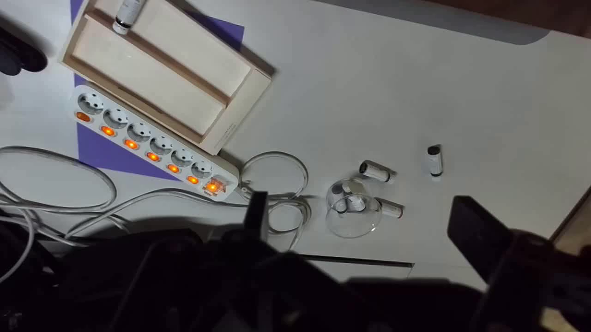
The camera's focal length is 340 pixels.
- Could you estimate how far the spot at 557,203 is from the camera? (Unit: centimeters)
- 79.9 centimeters
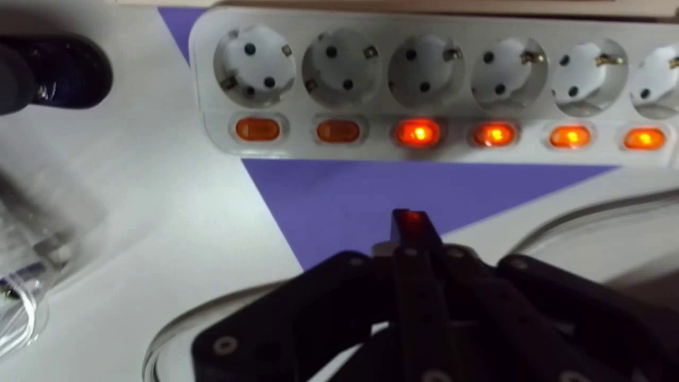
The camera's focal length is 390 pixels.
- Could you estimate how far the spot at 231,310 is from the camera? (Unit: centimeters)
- 29.1 centimeters
